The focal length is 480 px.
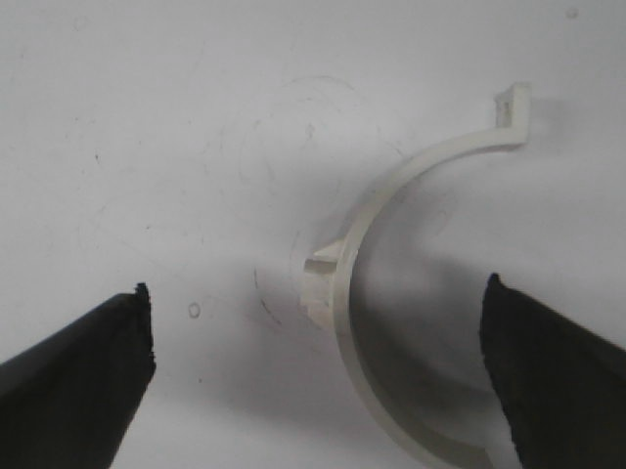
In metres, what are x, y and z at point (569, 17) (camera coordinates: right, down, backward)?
(0.095, -0.072, -0.179)

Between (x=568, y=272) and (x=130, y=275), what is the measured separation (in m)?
0.167

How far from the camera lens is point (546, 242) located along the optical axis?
177 millimetres

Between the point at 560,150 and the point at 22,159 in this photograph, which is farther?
the point at 22,159

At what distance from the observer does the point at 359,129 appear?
0.185m

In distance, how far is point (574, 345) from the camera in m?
0.076

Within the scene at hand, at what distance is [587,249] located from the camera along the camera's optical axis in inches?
6.90

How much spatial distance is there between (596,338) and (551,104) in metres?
0.125

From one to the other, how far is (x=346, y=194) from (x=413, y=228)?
1.11 inches

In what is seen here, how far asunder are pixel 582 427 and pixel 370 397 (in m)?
0.101

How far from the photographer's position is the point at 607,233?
17.5cm

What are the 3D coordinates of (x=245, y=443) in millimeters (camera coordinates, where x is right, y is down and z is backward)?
(-27, 89, -186)

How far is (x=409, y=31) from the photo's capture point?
18.4 centimetres

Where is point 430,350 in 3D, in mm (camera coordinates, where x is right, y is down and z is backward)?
(44, 52, -181)

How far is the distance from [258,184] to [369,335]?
7.3cm

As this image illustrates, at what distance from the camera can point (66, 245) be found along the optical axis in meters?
0.197

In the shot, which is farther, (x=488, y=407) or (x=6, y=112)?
(x=6, y=112)

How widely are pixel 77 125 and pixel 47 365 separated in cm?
15.2

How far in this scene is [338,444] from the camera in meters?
0.182

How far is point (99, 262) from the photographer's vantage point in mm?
195
